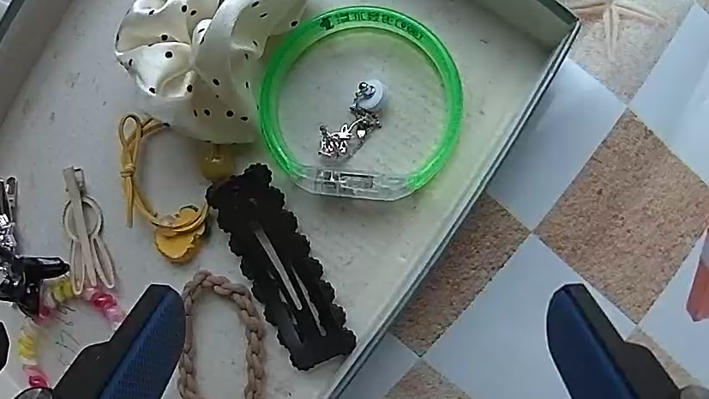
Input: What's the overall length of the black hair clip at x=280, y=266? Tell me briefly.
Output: My estimate is 3 inches.
